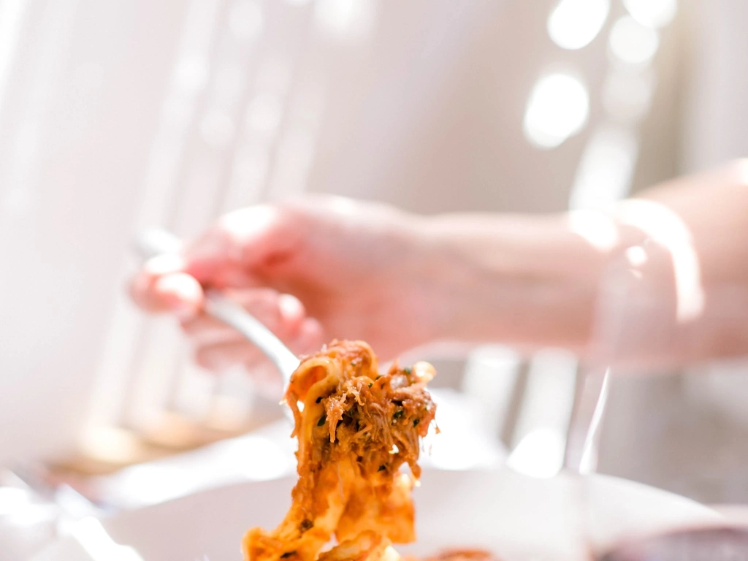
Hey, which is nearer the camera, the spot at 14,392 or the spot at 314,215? The spot at 314,215 is closer to the camera.
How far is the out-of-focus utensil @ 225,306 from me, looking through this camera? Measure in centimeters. The depth is 69.3cm.
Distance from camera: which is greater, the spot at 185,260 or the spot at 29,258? Farther: the spot at 29,258
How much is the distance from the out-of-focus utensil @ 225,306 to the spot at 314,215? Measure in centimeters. Around 10.4cm, point to point.
